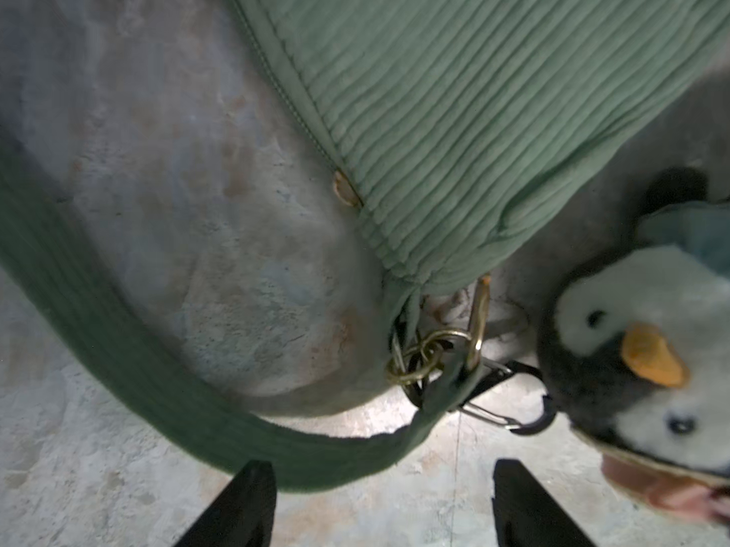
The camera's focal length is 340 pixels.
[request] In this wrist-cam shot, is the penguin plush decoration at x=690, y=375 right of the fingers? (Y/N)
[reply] Y
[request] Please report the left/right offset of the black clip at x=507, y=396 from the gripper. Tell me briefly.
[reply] Roughly 0.049 m right.
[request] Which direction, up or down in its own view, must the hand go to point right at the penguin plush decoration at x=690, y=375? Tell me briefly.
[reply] Direction: up.
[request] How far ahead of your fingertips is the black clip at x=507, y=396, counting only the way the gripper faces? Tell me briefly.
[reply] 0.039 m along the approach axis.
